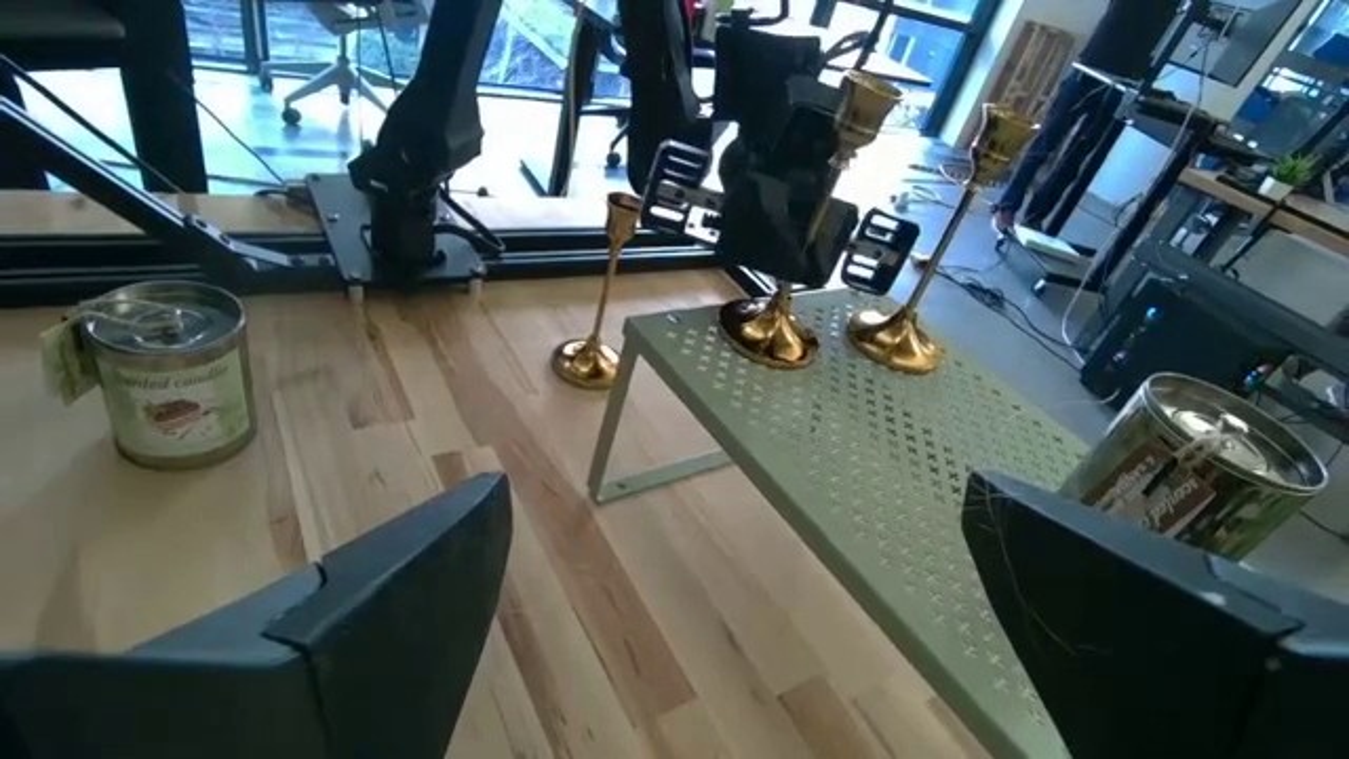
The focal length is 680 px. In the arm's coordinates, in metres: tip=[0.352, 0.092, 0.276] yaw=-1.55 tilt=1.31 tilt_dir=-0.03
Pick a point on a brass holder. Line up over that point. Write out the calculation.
Brass holder: at (888, 336)
Where the gripper would land: below the picture
Offset right in the picture ≈ 0.153 m
Offset up in the picture ≈ 0.311 m
Picture right, in the arm's axes = (cos(yaw), sin(yaw)) = (cos(-1.55), sin(-1.55)) = (0.021, -1.000)
Picture up, in the arm's axes = (-sin(yaw), cos(yaw)) = (1.000, 0.021)
Move = offset right × picture right + offset up × picture up = 0.153 × (0.021, -1.000) + 0.311 × (1.000, 0.021) = (0.314, -0.146) m
Goal = tip + move = (0.352, 0.092) + (0.314, -0.146) = (0.666, -0.054) m
Length of the move = √(0.314² + (-0.146)²) = 0.346 m
Lined up before the move (within 0.02 m)? 0.346 ≥ 0.02, so no
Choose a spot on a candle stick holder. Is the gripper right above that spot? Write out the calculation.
Candle stick holder: at (766, 334)
Where the gripper would land: below the picture
Offset right in the picture ≈ 0.065 m
Offset up in the picture ≈ 0.281 m
Picture right, in the arm's axes = (cos(yaw), sin(yaw)) = (cos(-1.55), sin(-1.55)) = (0.021, -1.000)
Picture up, in the arm's axes = (-sin(yaw), cos(yaw)) = (1.000, 0.021)
Move = offset right × picture right + offset up × picture up = 0.065 × (0.021, -1.000) + 0.281 × (1.000, 0.021) = (0.282, -0.059) m
Goal = tip + move = (0.352, 0.092) + (0.282, -0.059) = (0.634, 0.033) m
Length of the move = √(0.282² + (-0.059)²) = 0.288 m
Lined up (within 0.02 m)? 0.288 ≥ 0.02, so no
